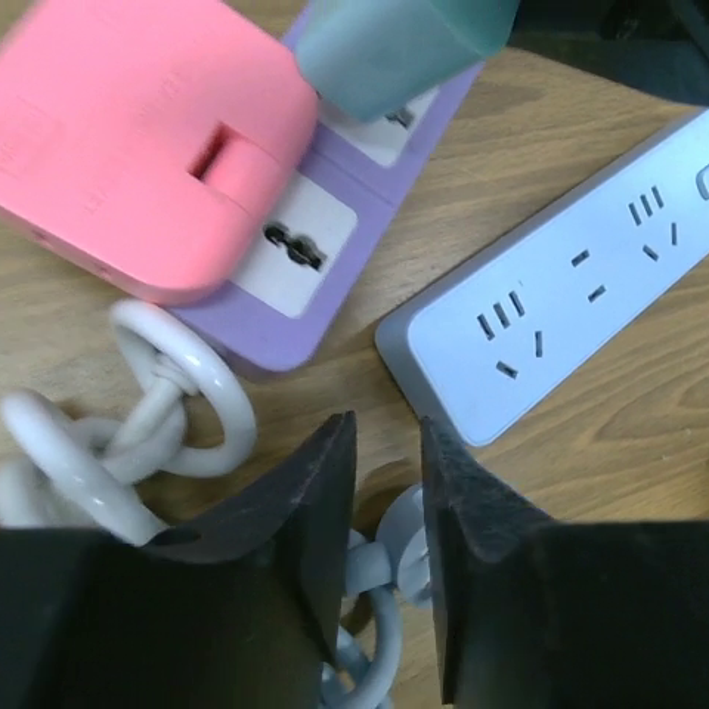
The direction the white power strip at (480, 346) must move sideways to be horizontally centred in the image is left.
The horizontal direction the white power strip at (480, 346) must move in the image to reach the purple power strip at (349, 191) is left.
